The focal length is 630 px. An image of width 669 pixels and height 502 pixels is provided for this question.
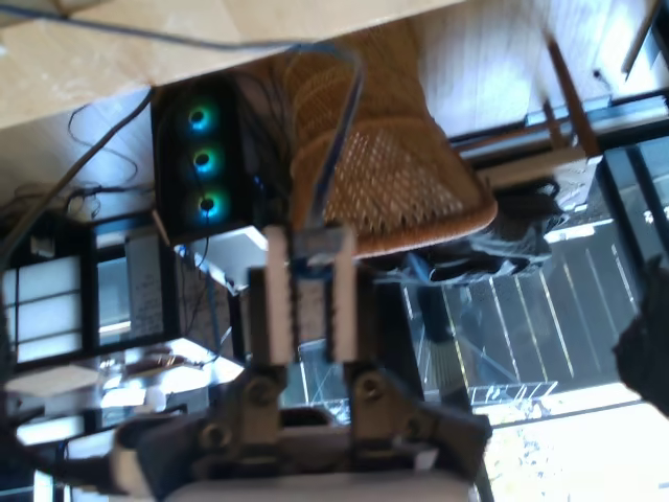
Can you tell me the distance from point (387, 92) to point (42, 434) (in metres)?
1.754

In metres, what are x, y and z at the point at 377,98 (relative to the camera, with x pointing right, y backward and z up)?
(0.110, -1.528, 0.374)

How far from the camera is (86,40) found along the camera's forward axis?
2.057ft

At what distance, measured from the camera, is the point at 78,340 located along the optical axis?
7.925ft

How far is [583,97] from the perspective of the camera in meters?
2.201

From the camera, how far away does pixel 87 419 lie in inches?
92.13

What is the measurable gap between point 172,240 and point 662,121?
6.307 ft

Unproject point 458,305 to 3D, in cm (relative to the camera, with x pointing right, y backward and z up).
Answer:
(56.1, -282.6, -22.6)

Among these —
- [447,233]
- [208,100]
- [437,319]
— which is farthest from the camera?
[437,319]

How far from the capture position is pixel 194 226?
1.677 m

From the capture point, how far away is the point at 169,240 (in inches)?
65.86

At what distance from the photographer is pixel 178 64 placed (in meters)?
0.679

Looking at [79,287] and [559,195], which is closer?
[559,195]

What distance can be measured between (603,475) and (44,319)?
7.526 ft

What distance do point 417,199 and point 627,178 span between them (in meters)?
1.565

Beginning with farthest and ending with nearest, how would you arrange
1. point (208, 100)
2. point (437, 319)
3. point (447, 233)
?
point (437, 319) > point (208, 100) > point (447, 233)

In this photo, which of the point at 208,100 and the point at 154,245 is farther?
the point at 154,245

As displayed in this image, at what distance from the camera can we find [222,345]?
2124 mm

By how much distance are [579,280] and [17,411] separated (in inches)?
89.44

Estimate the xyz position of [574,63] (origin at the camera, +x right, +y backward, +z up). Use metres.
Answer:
(0.755, -2.000, 0.597)

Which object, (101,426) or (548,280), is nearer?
(101,426)

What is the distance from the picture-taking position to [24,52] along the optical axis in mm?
627

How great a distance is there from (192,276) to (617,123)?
65.64 inches
